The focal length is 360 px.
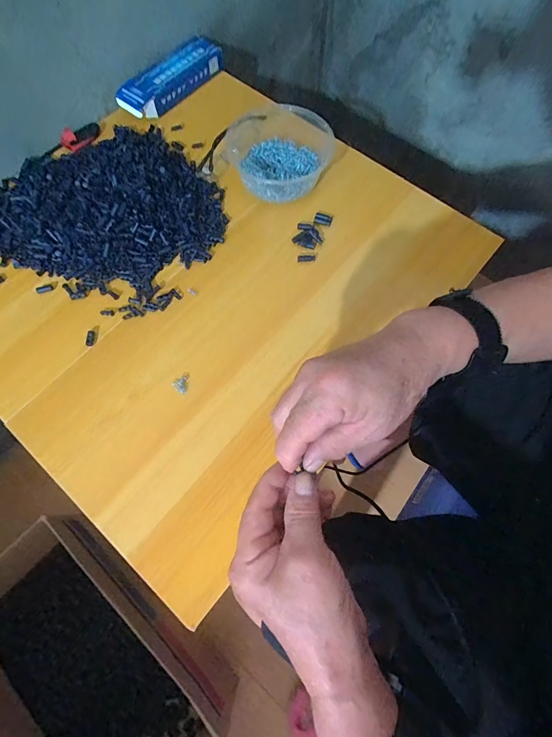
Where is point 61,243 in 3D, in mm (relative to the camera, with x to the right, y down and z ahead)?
(-272, -158, 451)

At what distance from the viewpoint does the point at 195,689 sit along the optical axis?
1.863ft

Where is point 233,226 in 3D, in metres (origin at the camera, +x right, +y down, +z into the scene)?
(-0.057, -0.192, 0.483)

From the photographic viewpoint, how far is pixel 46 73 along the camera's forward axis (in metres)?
0.472

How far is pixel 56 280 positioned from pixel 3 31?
0.295m

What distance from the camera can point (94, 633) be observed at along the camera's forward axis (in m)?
0.720

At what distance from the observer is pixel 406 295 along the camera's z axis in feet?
1.510

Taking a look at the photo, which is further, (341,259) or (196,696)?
(196,696)

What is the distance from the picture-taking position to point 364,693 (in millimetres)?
199

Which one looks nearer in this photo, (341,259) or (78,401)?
(78,401)

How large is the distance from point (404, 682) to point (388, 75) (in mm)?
955

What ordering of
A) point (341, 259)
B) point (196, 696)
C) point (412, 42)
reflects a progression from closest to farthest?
point (341, 259) → point (196, 696) → point (412, 42)

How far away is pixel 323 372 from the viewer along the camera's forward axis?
0.230 m

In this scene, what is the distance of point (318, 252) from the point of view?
1.551 ft

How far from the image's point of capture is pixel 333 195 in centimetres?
49.7

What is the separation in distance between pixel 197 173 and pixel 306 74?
0.527 m

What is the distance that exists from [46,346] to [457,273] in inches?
20.97

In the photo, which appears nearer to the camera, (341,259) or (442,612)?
(442,612)

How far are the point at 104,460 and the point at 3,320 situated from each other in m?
0.229

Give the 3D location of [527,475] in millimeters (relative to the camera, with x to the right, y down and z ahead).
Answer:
(270, 115, 383)

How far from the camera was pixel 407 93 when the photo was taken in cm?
73.5

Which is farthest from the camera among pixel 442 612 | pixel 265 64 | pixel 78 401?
pixel 265 64

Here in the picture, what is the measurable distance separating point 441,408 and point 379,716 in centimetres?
33.0
